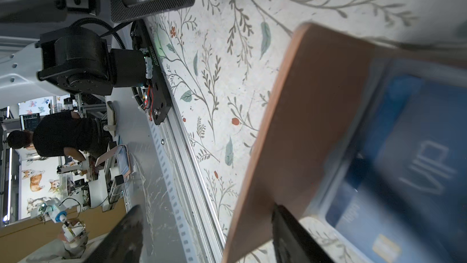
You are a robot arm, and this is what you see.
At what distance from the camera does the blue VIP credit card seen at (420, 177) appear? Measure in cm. About 8.5 cm.
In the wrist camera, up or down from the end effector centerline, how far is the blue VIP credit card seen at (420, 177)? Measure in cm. Moving 2.3 cm up aligns it.
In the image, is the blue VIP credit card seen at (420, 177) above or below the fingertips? In the image, the blue VIP credit card seen at (420, 177) is above the fingertips.
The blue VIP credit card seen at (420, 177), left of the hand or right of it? Easy: right.
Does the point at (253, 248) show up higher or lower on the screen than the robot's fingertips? The point at (253, 248) is lower in the photo.
